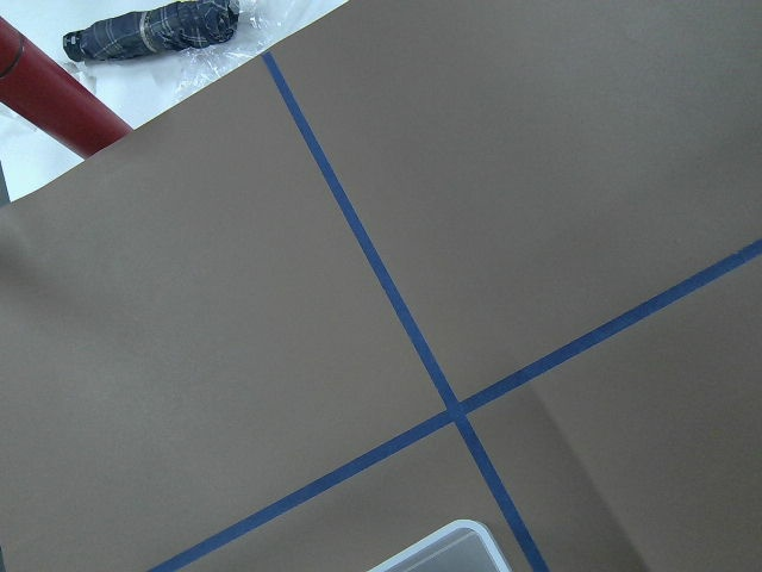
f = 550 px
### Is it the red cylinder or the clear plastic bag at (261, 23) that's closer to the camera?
the red cylinder

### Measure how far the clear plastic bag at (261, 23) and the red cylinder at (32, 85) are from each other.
10.8 inches

